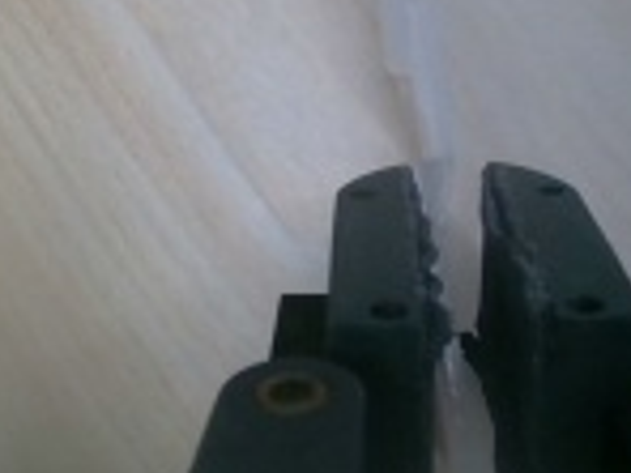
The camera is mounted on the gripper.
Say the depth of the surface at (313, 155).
0.123 metres
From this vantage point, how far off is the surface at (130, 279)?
0.118 metres
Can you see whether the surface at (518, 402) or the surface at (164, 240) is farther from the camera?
The surface at (164, 240)
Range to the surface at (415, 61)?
0.127 metres
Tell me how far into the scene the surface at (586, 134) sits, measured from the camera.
0.122 metres
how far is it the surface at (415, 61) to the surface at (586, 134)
0.025 metres
